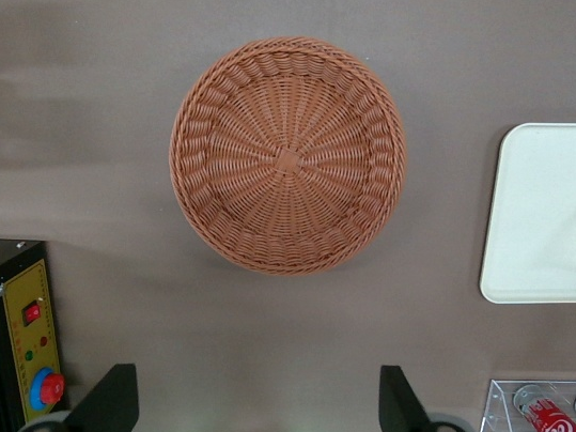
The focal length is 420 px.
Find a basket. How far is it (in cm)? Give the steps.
Location: (288, 153)
Edges: (288, 37), (288, 274)
Size in pixels = 274 − 37 = 237 px
Real size ≈ 28.9 cm
Distance = focal length × real size ÷ size in pixels = 420 × 28.9 ÷ 237 = 51.2 cm
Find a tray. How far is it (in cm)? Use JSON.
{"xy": [557, 168], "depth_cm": 57.5}
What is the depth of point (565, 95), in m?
0.548
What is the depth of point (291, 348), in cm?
65.5
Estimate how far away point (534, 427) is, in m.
0.641
